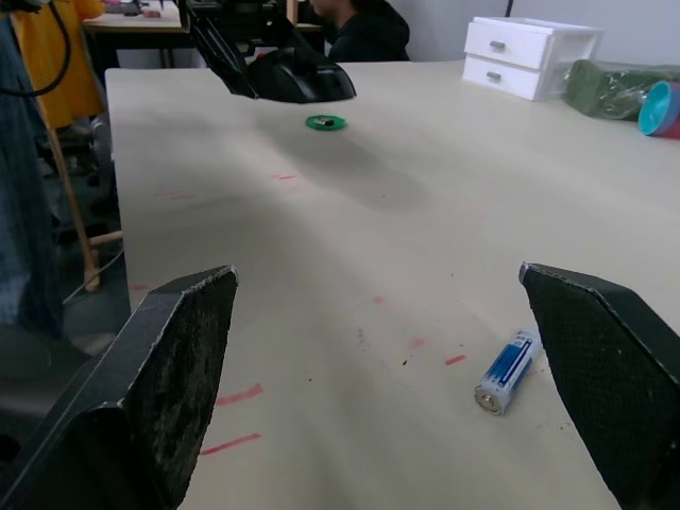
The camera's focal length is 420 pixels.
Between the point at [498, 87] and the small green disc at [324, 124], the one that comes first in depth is the small green disc at [324, 124].
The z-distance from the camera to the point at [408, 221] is 0.30m.
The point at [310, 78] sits 0.27m from the camera.
